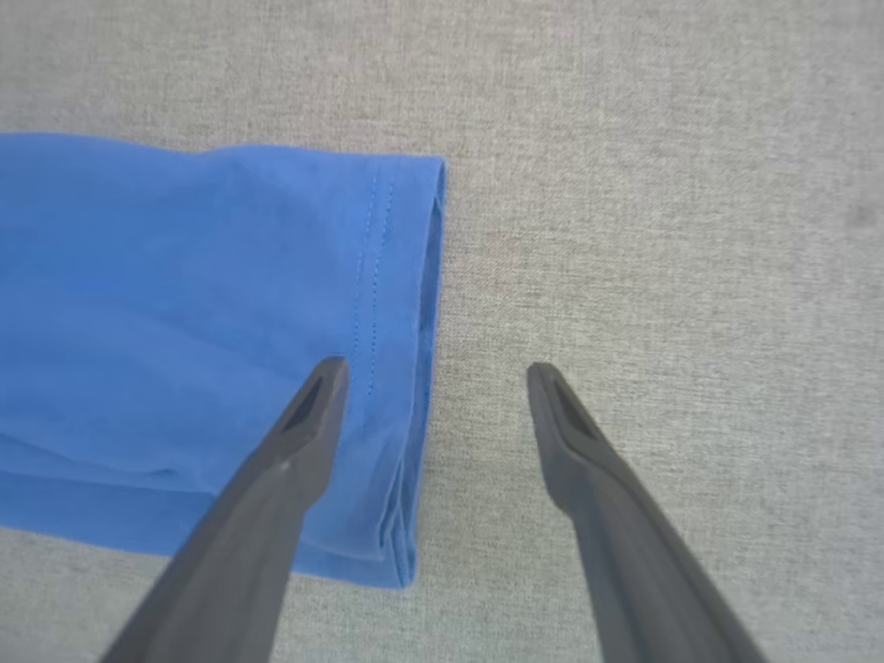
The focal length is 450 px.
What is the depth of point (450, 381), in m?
0.139
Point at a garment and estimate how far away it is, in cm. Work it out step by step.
Position in the image: (98, 291)
Opposite edges: (110, 546), (138, 146)
Span in pixels = √((138 - 110)² + (546 - 146)²) = 401 px
True span ≈ 13.2 cm
Distance = focal length · true span / span in pixels = 450 · 13.2 / 401 = 14.8 cm
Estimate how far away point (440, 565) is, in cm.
14.2
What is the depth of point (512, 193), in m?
0.137
